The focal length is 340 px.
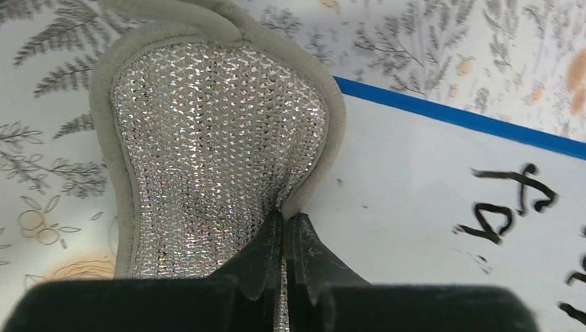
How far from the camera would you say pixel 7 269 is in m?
0.151

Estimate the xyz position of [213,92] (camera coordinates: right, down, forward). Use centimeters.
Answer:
(-2.9, -2.6, 12.3)

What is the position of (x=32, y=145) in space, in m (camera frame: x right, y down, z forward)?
(-0.109, -0.008, 0.141)

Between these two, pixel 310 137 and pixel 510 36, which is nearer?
pixel 310 137

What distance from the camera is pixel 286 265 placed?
91 millimetres

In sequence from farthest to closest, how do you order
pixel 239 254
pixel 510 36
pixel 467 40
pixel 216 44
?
pixel 510 36 → pixel 467 40 → pixel 216 44 → pixel 239 254

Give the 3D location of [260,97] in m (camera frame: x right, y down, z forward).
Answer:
(-0.012, -0.025, 0.124)

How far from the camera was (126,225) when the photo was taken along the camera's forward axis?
143mm

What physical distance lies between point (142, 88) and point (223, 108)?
3.0cm

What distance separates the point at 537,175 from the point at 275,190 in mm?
100

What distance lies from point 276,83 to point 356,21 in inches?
3.97

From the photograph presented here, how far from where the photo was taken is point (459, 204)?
0.136m

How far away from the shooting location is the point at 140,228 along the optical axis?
0.469 feet

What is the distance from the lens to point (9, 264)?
150mm

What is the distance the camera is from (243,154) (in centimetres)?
13.1

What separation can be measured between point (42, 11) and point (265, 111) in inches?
3.69

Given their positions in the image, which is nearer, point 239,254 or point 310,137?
point 239,254

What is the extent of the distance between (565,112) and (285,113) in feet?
1.214

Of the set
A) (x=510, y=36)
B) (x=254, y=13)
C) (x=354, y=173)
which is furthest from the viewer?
(x=510, y=36)

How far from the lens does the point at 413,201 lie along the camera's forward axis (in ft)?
0.457

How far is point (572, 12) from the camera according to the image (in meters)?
0.299

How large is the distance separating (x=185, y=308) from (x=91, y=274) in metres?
0.171
